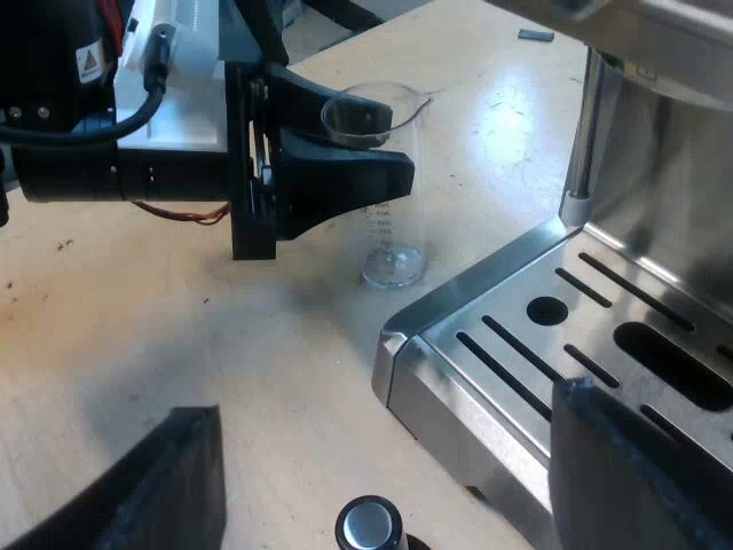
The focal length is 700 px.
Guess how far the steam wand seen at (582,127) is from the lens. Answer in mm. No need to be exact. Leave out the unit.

307

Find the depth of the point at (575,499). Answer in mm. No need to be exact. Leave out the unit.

108

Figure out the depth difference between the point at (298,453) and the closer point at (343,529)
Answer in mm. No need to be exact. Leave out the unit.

105

